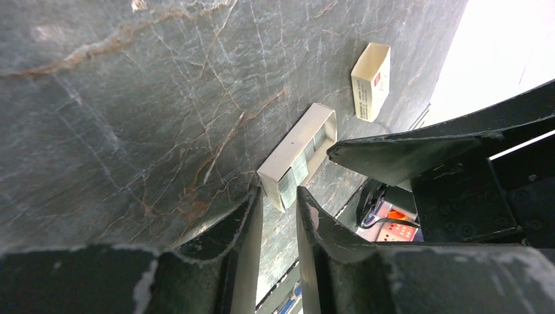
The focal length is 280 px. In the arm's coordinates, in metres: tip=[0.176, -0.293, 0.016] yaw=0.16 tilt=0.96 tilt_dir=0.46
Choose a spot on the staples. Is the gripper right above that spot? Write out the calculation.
Staples: pixel (304, 160)
Spot straight below the gripper: (278, 193)
Gap right in the image: about 0.021 m
Gap up in the image: about 0.010 m
Image right, in the arm's axes = (cos(yaw), sin(yaw)) = (cos(0.16), sin(0.16)) = (0.987, 0.159)
Image up, in the arm's axes = (-sin(yaw), cos(yaw)) = (-0.159, 0.987)
Move = gap right * image right + gap up * image up = 0.021 * (0.987, 0.159) + 0.010 * (-0.159, 0.987) = (0.019, 0.013) m
New position = tip + move = (0.176, -0.293) + (0.019, 0.013) = (0.195, -0.280) m
Length of the move = sqrt(0.019^2 + 0.013^2) = 0.023 m
Lined up (within 0.02 m)? 0.023 >= 0.02, so no
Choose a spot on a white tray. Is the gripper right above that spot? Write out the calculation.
White tray: pixel (288, 140)
Spot straight below the gripper: (278, 193)
Gap right in the image: about 0.018 m
Gap up in the image: about 0.021 m
Image right, in the arm's axes = (cos(yaw), sin(yaw)) = (cos(0.16), sin(0.16)) = (0.987, 0.159)
Image up, in the arm's axes = (-sin(yaw), cos(yaw)) = (-0.159, 0.987)
Move = gap right * image right + gap up * image up = 0.018 * (0.987, 0.159) + 0.021 * (-0.159, 0.987) = (0.014, 0.024) m
New position = tip + move = (0.176, -0.293) + (0.014, 0.024) = (0.190, -0.269) m
Length of the move = sqrt(0.014^2 + 0.024^2) = 0.028 m
Lined up (within 0.02 m)? 0.028 >= 0.02, so no
